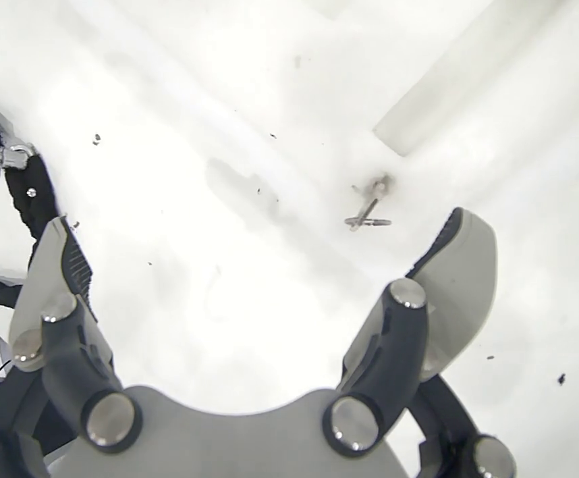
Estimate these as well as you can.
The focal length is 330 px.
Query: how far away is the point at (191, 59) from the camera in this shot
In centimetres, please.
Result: ~16.3 cm
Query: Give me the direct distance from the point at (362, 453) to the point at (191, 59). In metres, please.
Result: ~0.184 m
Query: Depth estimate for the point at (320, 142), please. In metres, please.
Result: ~0.166 m
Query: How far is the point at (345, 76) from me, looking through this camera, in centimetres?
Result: ~15.4 cm
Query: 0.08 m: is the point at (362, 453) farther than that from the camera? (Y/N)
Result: N
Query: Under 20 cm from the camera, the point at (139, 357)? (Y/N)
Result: N
